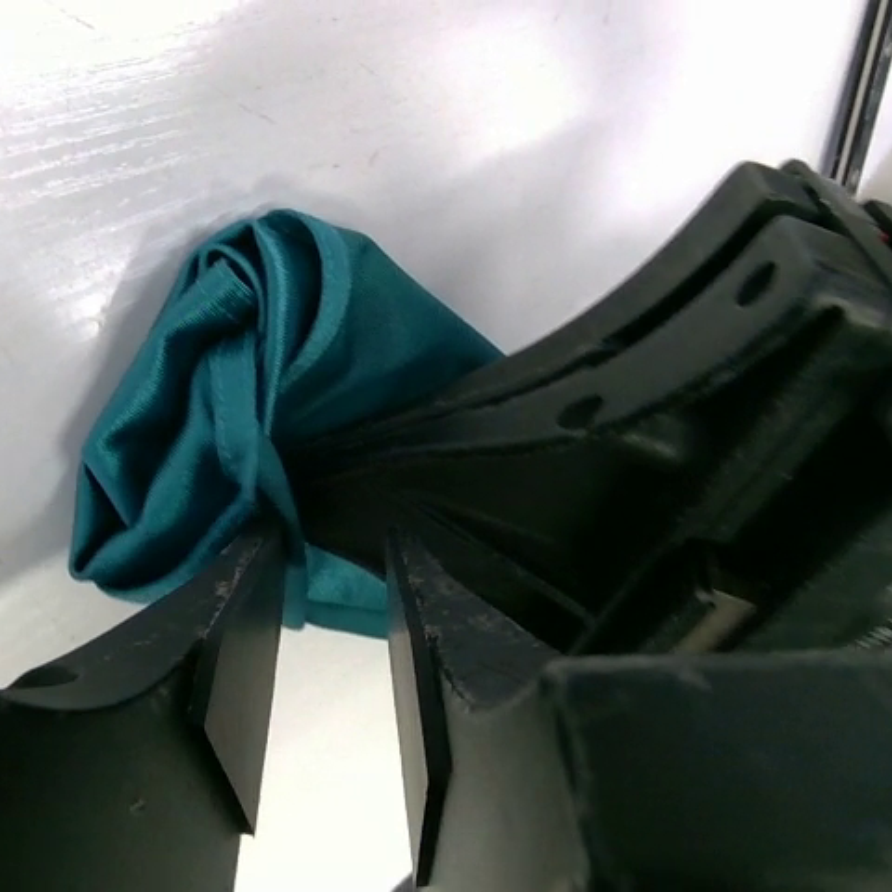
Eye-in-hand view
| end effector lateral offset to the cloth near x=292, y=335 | Left by 0.3 inches |
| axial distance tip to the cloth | 1.1 inches |
